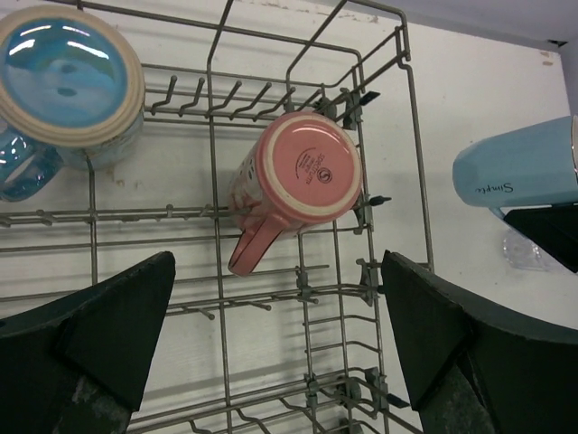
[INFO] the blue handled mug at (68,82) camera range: 20.1 centimetres
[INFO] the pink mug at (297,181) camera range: 25.1 centimetres
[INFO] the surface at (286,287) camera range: 40.5 centimetres
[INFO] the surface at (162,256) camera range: 14.0 centimetres
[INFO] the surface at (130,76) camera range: 21.6 centimetres
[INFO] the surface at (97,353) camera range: 9.1 centimetres
